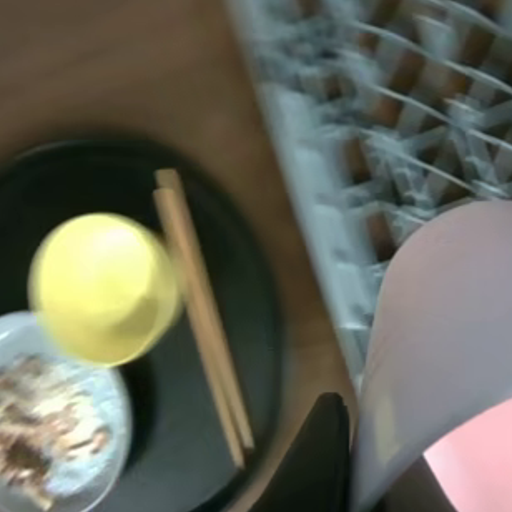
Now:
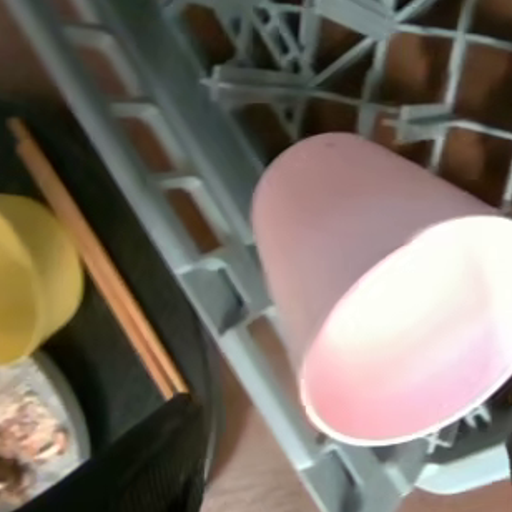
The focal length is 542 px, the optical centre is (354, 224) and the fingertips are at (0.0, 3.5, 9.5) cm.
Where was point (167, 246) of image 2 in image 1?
[341, 305]
